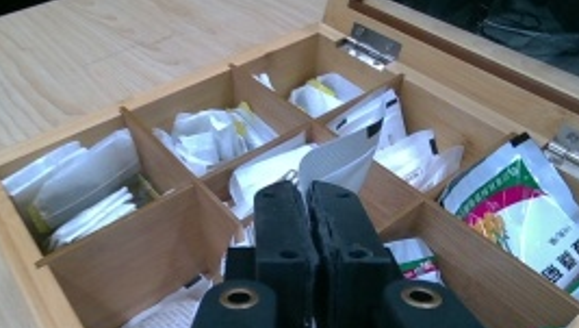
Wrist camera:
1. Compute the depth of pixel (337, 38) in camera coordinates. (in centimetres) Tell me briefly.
From the viewpoint of this photo, pixel (337, 38) is 30.5cm away.
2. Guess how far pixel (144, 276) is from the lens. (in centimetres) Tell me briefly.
The distance from the camera to pixel (144, 276) is 21.3cm.
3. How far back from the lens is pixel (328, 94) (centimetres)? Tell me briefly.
Relative to the camera, pixel (328, 94) sits at a depth of 30.2cm.
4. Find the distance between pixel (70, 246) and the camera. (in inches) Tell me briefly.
Pixel (70, 246) is at a depth of 6.9in.
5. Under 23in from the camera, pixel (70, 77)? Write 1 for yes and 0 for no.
1
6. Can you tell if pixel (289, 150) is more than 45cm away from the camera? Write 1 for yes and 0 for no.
0
